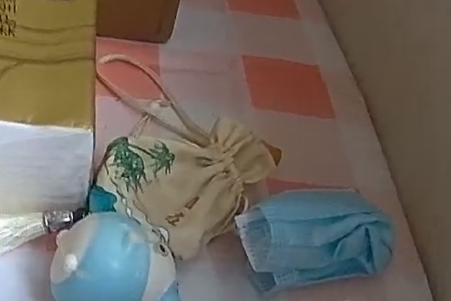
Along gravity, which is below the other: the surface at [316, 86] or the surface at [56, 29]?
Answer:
the surface at [316, 86]
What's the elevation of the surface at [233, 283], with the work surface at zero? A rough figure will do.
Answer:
0 cm
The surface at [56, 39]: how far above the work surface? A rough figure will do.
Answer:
6 cm
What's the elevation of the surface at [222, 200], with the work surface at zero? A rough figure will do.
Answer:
2 cm
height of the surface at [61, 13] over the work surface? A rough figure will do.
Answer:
6 cm
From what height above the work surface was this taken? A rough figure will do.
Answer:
23 cm
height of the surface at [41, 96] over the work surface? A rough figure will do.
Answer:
6 cm
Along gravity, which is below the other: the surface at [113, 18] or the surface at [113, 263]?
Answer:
the surface at [113, 18]
